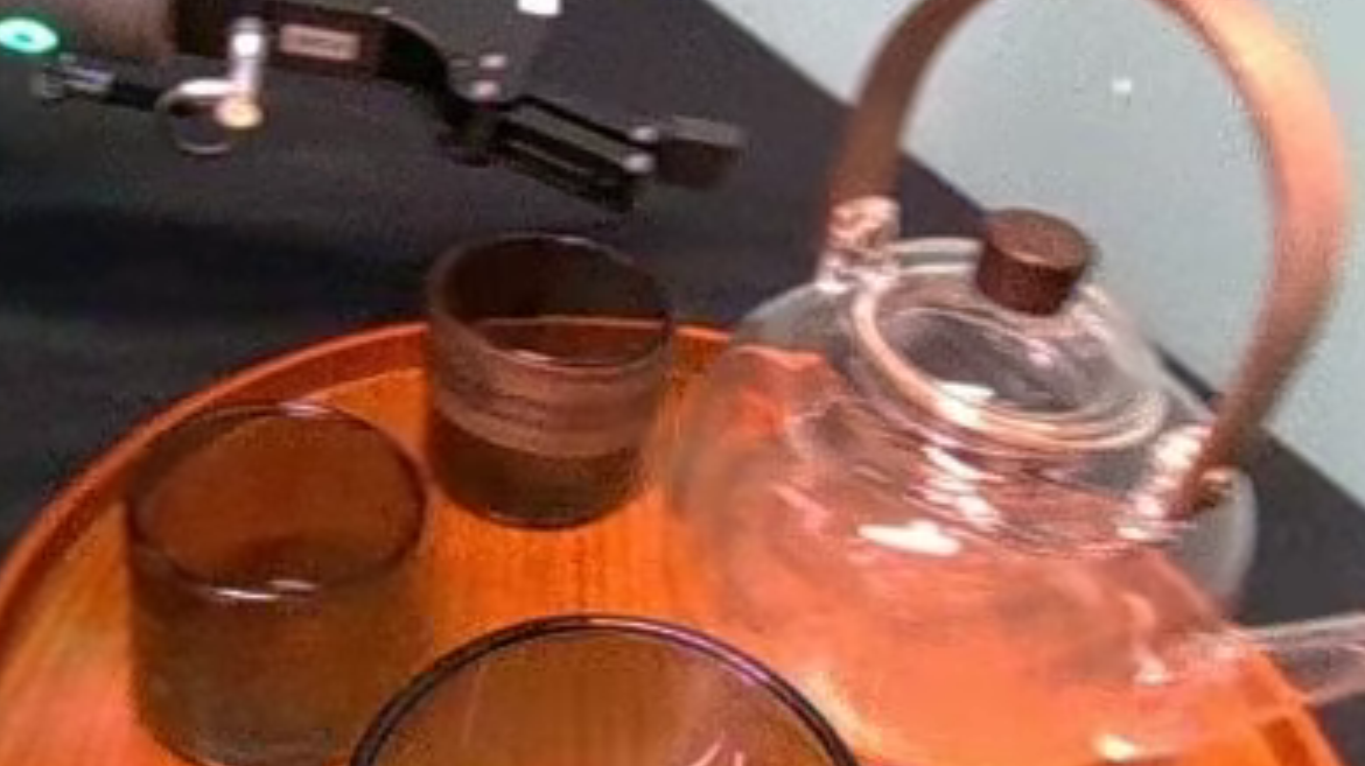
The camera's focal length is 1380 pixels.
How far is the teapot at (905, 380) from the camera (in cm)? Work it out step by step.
Real size ~ 15.1 cm
Edge pixels: (683, 410), (1315, 327)
Size in pixels = sqrt((1315 - 683)**2 + (410 - 327)**2) = 637 px
Distance = focal length * real size / size in pixels = 1380 * 15.1 / 637 = 32.7 cm
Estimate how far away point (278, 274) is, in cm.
49.5
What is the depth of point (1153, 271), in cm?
54.9
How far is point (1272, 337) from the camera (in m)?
0.265
